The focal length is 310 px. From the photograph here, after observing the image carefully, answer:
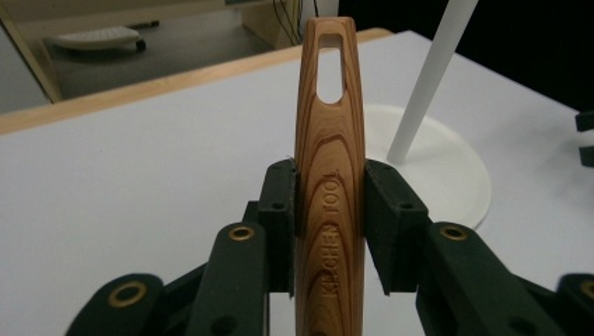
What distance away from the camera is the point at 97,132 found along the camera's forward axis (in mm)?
347

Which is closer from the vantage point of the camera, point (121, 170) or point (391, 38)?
point (121, 170)

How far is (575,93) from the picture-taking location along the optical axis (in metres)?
0.92

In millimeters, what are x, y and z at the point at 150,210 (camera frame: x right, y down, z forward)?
(-135, 39, 279)

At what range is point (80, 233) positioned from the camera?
0.845 ft

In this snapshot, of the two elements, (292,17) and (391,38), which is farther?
(292,17)

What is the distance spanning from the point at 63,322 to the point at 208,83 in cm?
32.3

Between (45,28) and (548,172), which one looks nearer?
(548,172)

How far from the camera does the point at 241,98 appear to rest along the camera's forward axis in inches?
16.32

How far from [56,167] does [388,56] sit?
0.51 meters

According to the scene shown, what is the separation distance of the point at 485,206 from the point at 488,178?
44 mm

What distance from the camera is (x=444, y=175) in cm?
33.3

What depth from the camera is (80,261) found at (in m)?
0.24

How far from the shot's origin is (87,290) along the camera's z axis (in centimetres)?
22.6

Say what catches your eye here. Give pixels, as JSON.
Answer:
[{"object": "handle", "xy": [329, 126]}]

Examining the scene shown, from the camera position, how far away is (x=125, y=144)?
33.6 cm

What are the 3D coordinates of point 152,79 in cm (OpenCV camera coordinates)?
(-74.6, -45.8, 155.4)

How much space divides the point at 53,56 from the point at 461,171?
2068mm
